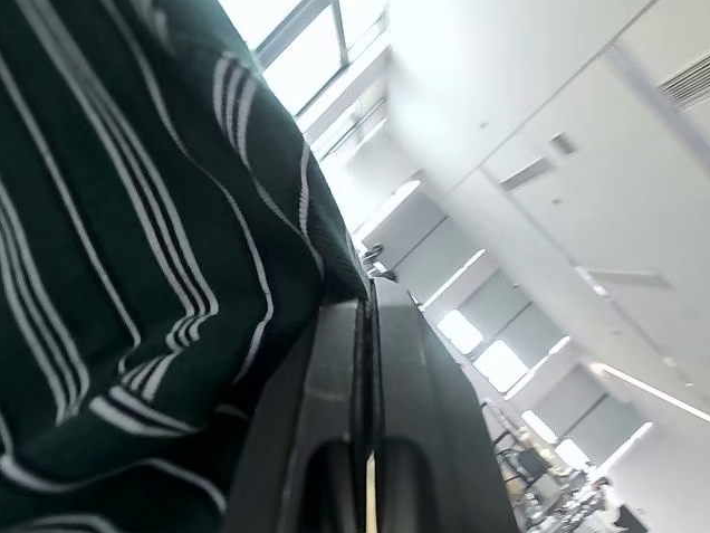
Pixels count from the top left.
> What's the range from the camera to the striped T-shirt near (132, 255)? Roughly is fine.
10 centimeters.
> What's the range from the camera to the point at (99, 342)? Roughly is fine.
10 centimeters.
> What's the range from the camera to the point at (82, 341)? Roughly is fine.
10 centimeters.
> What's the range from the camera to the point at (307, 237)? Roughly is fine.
8 centimeters.
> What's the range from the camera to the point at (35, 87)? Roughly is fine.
10 centimeters.
